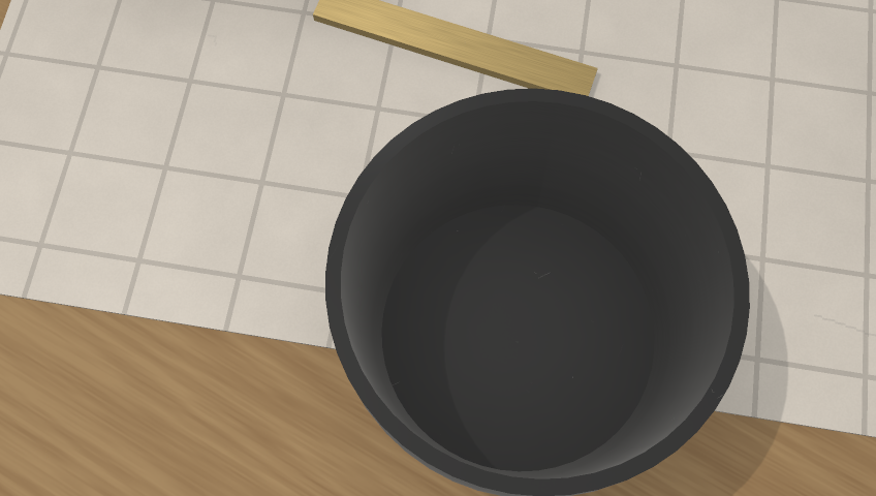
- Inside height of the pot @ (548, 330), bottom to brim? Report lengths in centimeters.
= 6.9
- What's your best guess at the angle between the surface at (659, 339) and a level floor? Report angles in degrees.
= 76
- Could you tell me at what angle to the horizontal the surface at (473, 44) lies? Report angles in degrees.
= 0
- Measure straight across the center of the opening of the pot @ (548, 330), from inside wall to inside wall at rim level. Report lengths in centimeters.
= 11.4
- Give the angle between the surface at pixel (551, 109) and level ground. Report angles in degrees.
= 90
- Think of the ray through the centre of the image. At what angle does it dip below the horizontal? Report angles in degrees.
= 71
